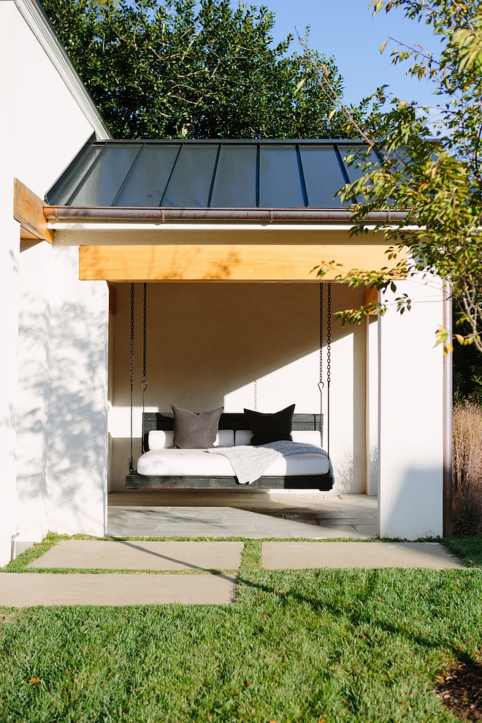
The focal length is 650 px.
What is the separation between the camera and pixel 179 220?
5.27 metres

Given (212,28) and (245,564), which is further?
(212,28)

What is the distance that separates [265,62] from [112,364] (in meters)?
8.52

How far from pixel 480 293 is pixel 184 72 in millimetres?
12060

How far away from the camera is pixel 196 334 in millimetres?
8250

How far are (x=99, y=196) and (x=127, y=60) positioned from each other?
9.07 meters

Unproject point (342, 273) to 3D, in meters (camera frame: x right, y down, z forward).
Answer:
(0.85, -0.74, 5.43)

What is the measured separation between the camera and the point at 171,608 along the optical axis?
3.54 m

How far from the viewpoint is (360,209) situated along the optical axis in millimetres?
2936

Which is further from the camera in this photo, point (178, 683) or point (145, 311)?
point (145, 311)

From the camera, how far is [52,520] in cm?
540

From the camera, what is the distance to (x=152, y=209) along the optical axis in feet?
17.2

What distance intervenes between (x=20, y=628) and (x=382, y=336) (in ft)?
11.3

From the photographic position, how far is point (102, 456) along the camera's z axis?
17.7 feet

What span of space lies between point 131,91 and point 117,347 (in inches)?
294

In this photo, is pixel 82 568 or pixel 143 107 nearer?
pixel 82 568

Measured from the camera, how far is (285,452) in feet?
20.2

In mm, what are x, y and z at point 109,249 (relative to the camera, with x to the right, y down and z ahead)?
(-1098, -939, 5441)

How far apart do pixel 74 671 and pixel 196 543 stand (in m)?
2.29

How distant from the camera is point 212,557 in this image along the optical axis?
15.3 ft

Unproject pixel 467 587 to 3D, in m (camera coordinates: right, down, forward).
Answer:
(1.35, 1.35, 3.89)

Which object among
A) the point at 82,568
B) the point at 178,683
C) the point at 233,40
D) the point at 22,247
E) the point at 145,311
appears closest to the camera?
the point at 178,683

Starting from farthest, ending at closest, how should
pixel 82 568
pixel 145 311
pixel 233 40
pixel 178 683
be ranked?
pixel 233 40 > pixel 145 311 > pixel 82 568 > pixel 178 683
